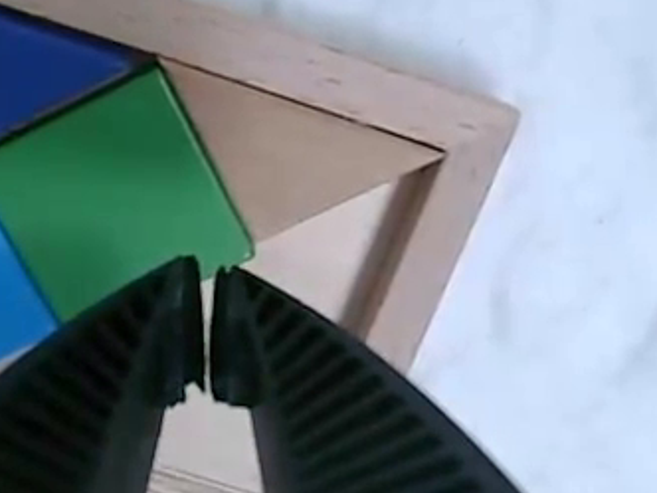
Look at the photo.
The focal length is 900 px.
Say how much deeper pixel <254, 460> sits than the square wooden tray located at <479, 133>. Use a full sentence.
The additional distance from the camera to pixel <254, 460>, beyond the square wooden tray located at <479, 133>, is 25 mm.

Depth of pixel <521, 339> from the viewer? Use a full sentence.
From where the picture was taken, pixel <521, 339> is about 175 mm away.

Next: pixel <438, 288> or pixel <628, 470>, which is closer to the camera? Use a full sentence.
In the depth comparison of pixel <438, 288> and pixel <628, 470>, the closer one is pixel <438, 288>.

How far apart, point to point, are the green square located at <109, 197> and the square wooden tray located at <479, 133>? Use a full sentence.
distance from the green square located at <109, 197> to the square wooden tray located at <479, 133> is roughly 63 mm

From the camera, how far is the green square located at <109, 197>? Use a full sentence.
The depth of the green square located at <109, 197> is 148 mm.

Quick one: depth of pixel <489, 238>? Use a full sentence.
In camera coordinates, pixel <489, 238> has a depth of 168 mm.

how far between pixel <254, 460> and pixel <321, 151>
Use a full sentence.
The real-world distance between pixel <254, 460> and pixel <321, 151> is approximately 65 mm.

